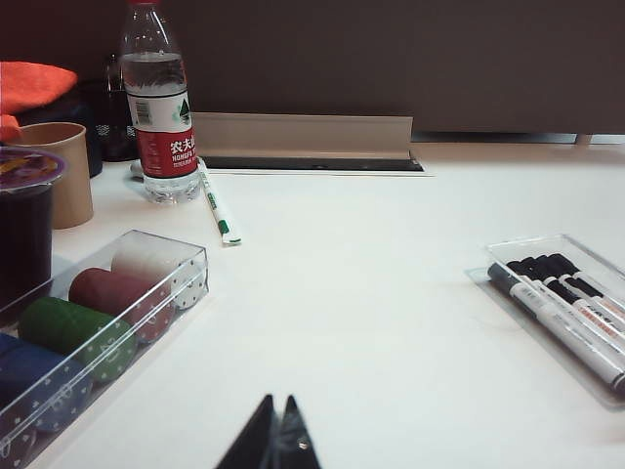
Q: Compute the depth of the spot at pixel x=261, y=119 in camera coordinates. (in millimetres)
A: 689
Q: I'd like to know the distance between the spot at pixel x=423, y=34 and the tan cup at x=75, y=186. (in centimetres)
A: 51.6
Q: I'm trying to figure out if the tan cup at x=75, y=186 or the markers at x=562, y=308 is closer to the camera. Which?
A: markers
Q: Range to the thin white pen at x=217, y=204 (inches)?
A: 20.3
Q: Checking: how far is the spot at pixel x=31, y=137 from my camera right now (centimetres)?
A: 47.7
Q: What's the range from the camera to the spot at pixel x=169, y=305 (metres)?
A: 0.330
